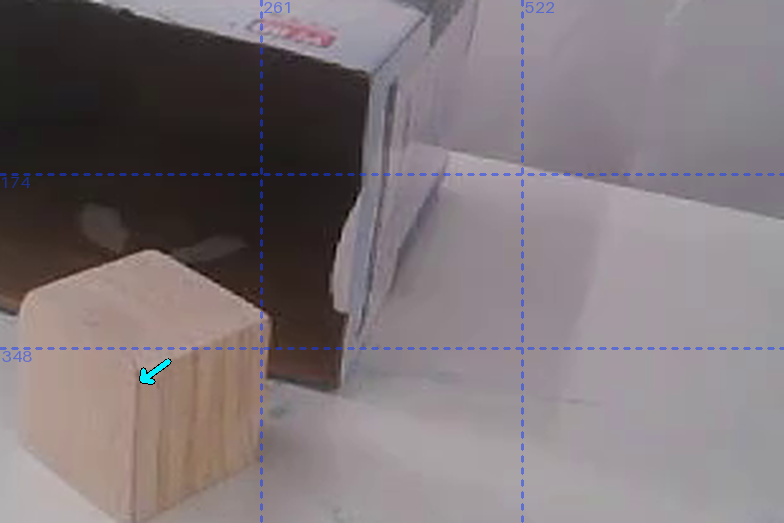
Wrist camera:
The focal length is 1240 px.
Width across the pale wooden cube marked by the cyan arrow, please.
8.4 cm

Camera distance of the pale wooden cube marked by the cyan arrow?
37.9 cm

